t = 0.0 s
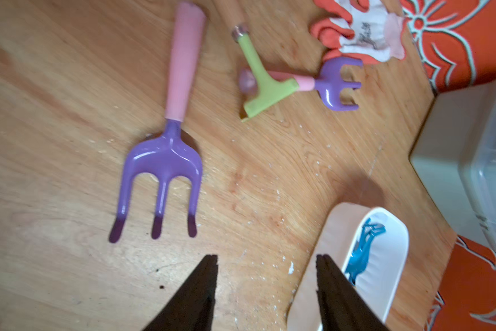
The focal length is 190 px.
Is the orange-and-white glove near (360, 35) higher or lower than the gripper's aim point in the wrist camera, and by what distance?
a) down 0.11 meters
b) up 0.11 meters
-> b)
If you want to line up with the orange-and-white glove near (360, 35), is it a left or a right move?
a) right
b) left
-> a)
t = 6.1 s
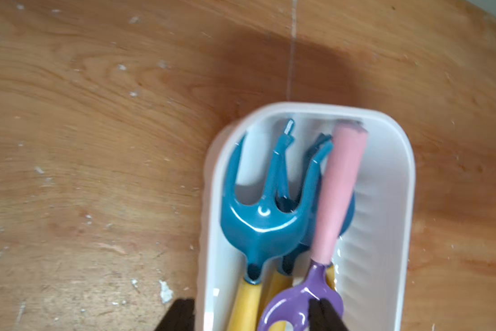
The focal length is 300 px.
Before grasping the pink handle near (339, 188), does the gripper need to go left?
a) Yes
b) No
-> b)
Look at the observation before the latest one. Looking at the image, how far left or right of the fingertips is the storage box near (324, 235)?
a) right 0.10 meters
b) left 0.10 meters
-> a)
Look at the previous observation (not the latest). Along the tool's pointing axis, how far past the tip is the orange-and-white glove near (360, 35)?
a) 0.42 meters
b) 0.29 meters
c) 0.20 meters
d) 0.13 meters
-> b)
